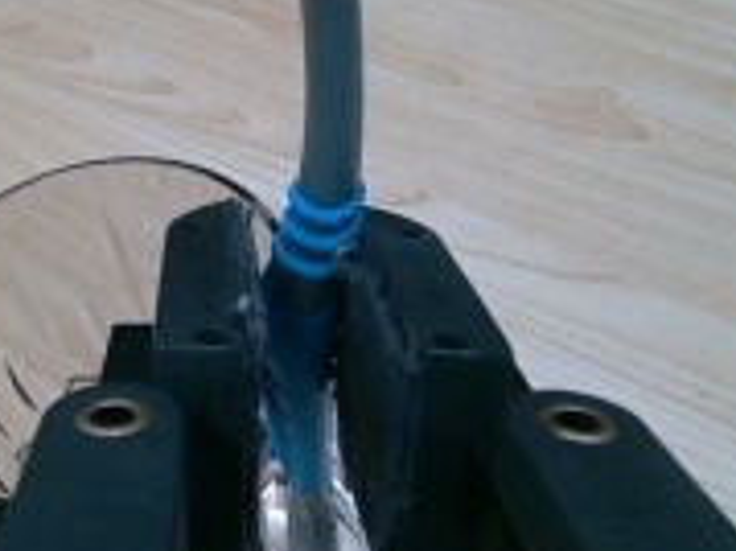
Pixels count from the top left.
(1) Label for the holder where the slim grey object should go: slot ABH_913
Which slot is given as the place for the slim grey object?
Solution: The slim grey object should go in slot ABH_913.
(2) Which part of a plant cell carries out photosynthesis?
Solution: The chloroplast
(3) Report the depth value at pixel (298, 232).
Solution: about 9.5 centimeters
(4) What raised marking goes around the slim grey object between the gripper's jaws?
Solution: Bright blue ridged rings
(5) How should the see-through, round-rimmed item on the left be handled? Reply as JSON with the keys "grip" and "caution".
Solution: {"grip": "gentle and steady", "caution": "avoid knocking it, as it may break"}
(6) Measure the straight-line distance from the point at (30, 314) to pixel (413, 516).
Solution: about 13.3 centimeters
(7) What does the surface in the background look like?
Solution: Pale wood with visible grain
